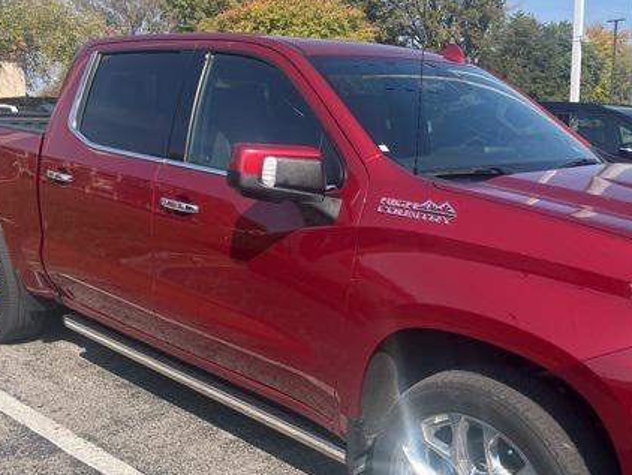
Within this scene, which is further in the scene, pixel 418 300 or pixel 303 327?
pixel 303 327

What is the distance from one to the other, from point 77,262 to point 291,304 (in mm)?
1738

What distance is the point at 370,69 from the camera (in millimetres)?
3583

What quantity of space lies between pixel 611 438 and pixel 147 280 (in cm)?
235

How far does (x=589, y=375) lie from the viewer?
2.17 meters

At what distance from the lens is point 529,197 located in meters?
2.66

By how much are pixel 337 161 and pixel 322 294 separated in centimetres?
50

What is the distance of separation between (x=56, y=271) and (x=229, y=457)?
5.04ft

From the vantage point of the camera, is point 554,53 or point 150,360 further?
point 554,53

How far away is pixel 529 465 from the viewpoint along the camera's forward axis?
2375mm

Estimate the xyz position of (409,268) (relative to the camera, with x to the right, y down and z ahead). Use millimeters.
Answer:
(306, 103, 2646)

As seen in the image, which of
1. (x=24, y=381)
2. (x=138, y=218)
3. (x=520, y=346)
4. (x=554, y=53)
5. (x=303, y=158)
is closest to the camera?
(x=520, y=346)

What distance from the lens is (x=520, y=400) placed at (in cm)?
239

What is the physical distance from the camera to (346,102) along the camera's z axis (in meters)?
3.22

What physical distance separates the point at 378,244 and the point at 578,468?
38.4 inches

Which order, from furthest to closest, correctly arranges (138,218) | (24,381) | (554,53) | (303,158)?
(554,53) → (24,381) → (138,218) → (303,158)

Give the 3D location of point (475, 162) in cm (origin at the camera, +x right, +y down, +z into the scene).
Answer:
(64, -30, 324)

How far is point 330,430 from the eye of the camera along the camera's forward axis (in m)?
3.13

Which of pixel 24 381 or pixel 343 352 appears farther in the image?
pixel 24 381

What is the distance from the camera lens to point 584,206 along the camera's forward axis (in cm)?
258

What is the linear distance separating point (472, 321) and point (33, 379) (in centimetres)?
334

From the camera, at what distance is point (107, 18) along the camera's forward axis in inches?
3217

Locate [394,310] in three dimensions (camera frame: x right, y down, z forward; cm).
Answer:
(26, 24, 268)
